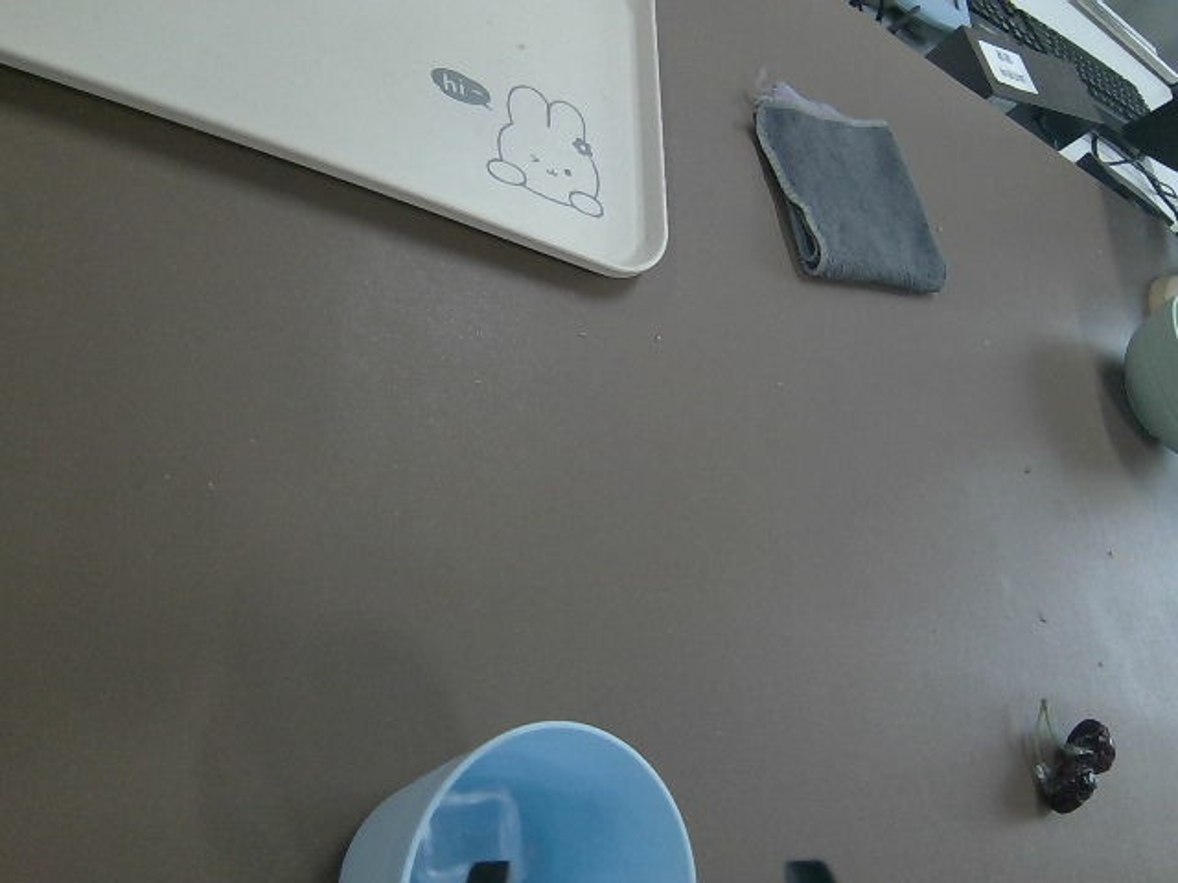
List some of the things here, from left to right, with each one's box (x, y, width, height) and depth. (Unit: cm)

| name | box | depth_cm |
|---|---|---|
| white tray | [0, 0, 666, 276] | 39.8 |
| light blue plastic cup | [341, 721, 355, 162] | 25.0 |
| gray folded cloth | [755, 85, 191, 207] | 50.5 |
| black box | [928, 28, 175, 95] | 90.6 |
| black keyboard | [968, 0, 182, 125] | 109.2 |
| dark red cherry | [1044, 756, 53, 57] | 41.4 |
| dark red cherry | [1066, 719, 49, 54] | 43.3 |

